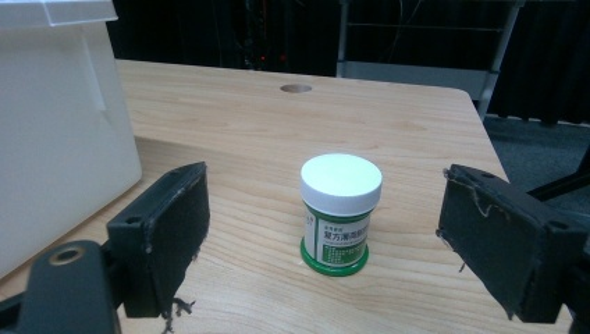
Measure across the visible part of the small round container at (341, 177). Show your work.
Physical size ≈ 6.5 cm
Edges: (341, 155), (341, 276)
Size in pixels = 276 - 155 = 121 px
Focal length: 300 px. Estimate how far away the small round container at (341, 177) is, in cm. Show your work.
Depth = focal length · physical size / size in pixels = 300 · 6.5 / 121 = 16.1 cm
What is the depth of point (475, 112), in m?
0.38
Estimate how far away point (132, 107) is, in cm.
39.2
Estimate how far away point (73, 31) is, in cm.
16.4
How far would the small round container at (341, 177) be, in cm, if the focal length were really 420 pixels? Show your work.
Depth = focal length · physical size / size in pixels = 420 · 6.5 / 121 = 22.6 cm
